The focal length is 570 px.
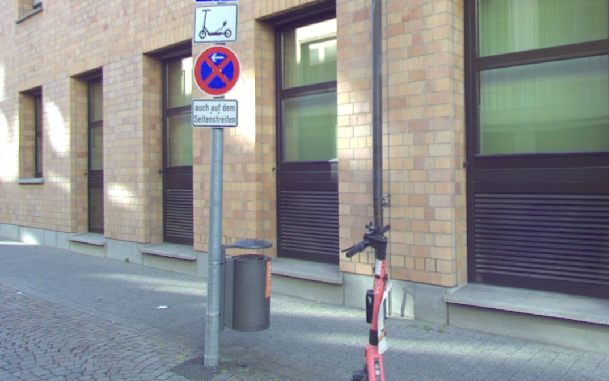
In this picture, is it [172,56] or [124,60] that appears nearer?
[172,56]

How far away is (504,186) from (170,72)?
259 inches

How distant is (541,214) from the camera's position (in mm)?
5181

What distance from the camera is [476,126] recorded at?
18.2 ft

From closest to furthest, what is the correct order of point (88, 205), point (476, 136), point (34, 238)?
point (476, 136) < point (88, 205) < point (34, 238)

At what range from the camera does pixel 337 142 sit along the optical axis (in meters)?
7.18

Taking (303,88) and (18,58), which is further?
(18,58)

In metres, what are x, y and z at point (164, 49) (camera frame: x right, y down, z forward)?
(-2.24, -2.22, 9.23)

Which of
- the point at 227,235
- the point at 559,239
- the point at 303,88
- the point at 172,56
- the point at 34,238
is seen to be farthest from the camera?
the point at 34,238

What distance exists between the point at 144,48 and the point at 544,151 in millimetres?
6836

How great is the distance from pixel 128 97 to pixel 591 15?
757 cm

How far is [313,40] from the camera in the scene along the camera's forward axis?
7.55m

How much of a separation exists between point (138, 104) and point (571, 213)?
23.7 feet

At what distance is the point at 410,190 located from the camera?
5.74 meters

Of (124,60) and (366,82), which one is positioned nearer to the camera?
(366,82)

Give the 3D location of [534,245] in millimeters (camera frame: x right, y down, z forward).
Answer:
(2198, 512, 5290)

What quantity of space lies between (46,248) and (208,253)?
610 centimetres

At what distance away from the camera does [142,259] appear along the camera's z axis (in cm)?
967

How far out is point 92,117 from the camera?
12.0 metres

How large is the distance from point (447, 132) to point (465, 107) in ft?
1.22

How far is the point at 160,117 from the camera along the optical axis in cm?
986

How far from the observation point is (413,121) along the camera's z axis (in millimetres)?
5672

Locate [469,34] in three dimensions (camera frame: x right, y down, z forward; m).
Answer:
(1.68, -1.54, 5.58)
